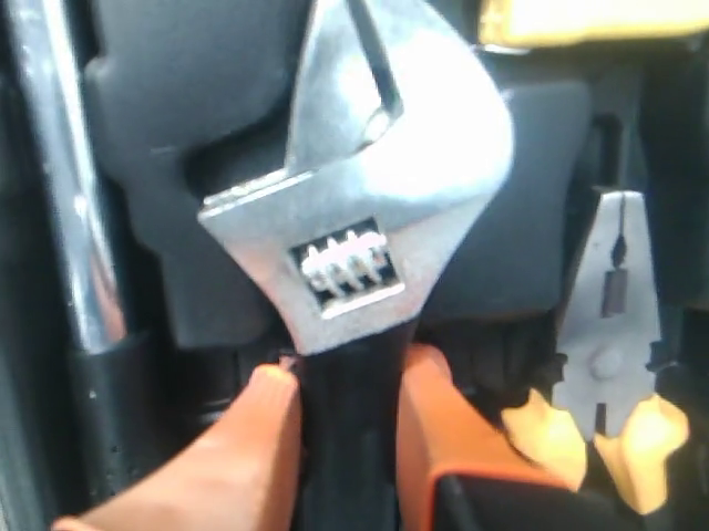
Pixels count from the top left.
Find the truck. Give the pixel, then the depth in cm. I don't see any truck in this image.
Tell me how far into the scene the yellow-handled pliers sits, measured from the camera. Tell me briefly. Roughly 12.7 cm from the viewpoint.
